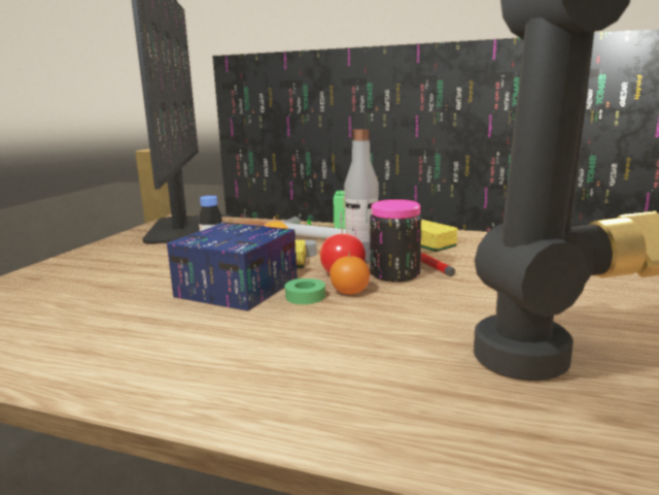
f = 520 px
<question>In this image, is point column 656, row 185 over 52 centimetres away from the camera? (Y/N)</question>
<answer>Y</answer>
<question>Need to know the nearer one: the box at pixel column 339, row 209 or the jar at pixel column 395, row 240.</question>
<answer>the jar</answer>
<question>Tell me how far into the scene point column 116, row 348 sits, measured from the camera.</question>
<answer>64.1 centimetres</answer>
<question>Distance of point column 361, row 236 from the lens?</question>
<answer>91.4 centimetres</answer>
<question>What's the camera depth reading for the marker at pixel column 438, row 265?</question>
<answer>87.1 centimetres</answer>
<question>The marker at pixel column 438, row 265 to the jar at pixel column 395, row 240, how far?</question>
<answer>10.9 centimetres</answer>
